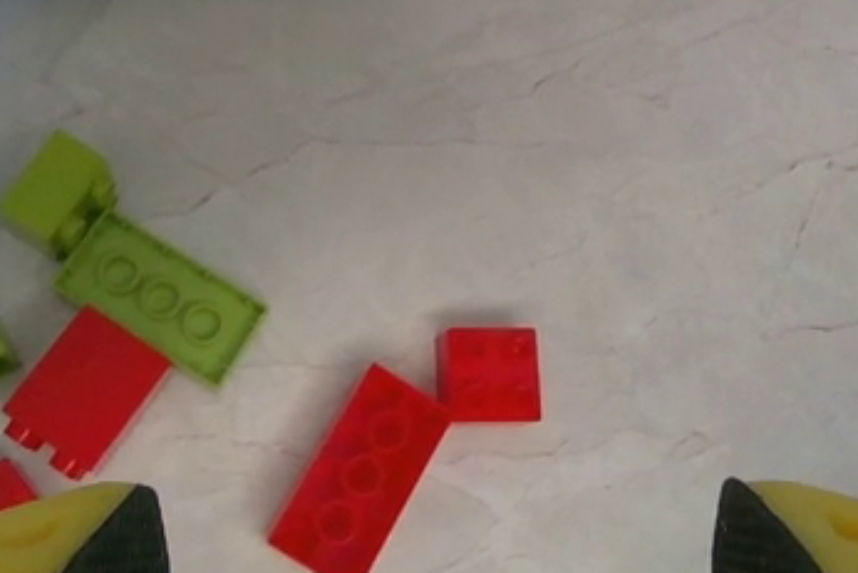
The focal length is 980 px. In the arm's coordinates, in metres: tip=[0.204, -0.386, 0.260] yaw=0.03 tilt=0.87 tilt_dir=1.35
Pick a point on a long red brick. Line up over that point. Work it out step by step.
Long red brick: at (358, 475)
Where the gripper would land: (229, 550)
Error right in the image ≈ 0.037 m
Error up in the image ≈ 0.022 m
Image right, in the arm's axes = (cos(yaw), sin(yaw)) = (cos(0.03), sin(0.03)) = (1.000, 0.030)
Image up, in the arm's axes = (-sin(yaw), cos(yaw)) = (-0.030, 1.000)
Move = error right × image right + error up × image up = 0.037 × (1.000, 0.030) + 0.022 × (-0.030, 1.000) = (0.036, 0.023) m
New position = tip + move = (0.204, -0.386) + (0.036, 0.023) = (0.240, -0.363) m
Length of the move = √(0.036² + 0.023²) = 0.043 m
Lined up before moving (within 0.02 m)? 0.043 ≥ 0.02, so no
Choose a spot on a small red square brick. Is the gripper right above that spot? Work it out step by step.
Small red square brick: at (489, 373)
Where the gripper would land: (229, 550)
Error right in the image ≈ 0.081 m
Error up in the image ≈ 0.055 m
Image right, in the arm's axes = (cos(yaw), sin(yaw)) = (cos(0.03), sin(0.03)) = (1.000, 0.030)
Image up, in the arm's axes = (-sin(yaw), cos(yaw)) = (-0.030, 1.000)
Move = error right × image right + error up × image up = 0.081 × (1.000, 0.030) + 0.055 × (-0.030, 1.000) = (0.079, 0.057) m
New position = tip + move = (0.204, -0.386) + (0.079, 0.057) = (0.283, -0.329) m
Length of the move = √(0.079² + 0.057²) = 0.097 m
Lined up (within 0.02 m)? 0.097 ≥ 0.02, so no
